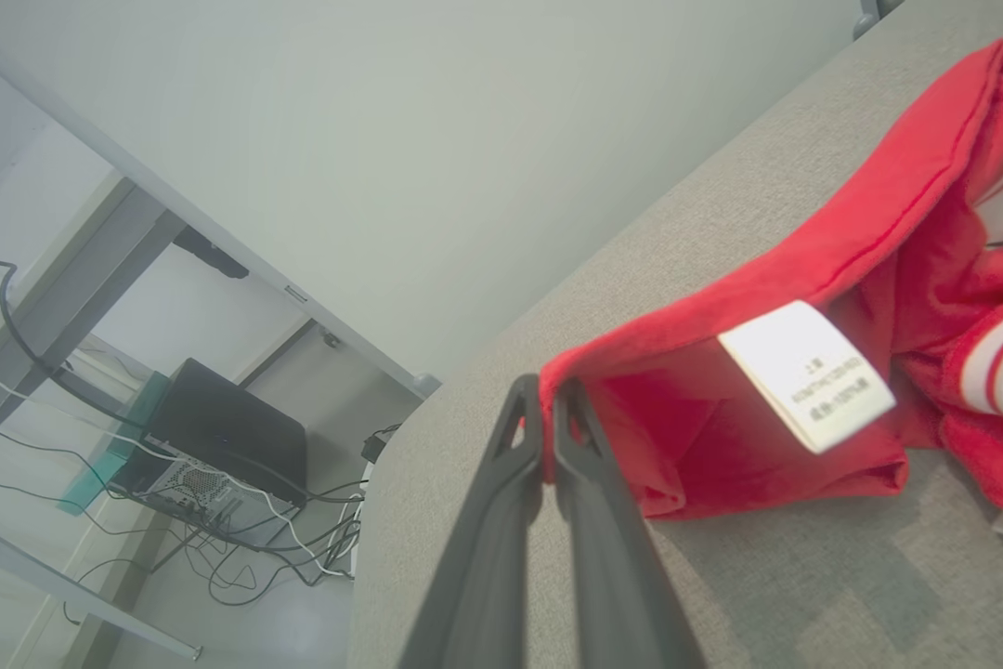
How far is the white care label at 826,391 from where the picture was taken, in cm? 9.2 centimeters
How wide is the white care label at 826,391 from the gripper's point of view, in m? 0.029 meters
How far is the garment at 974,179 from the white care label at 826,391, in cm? 14.2 centimeters
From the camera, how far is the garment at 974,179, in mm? 164 millimeters
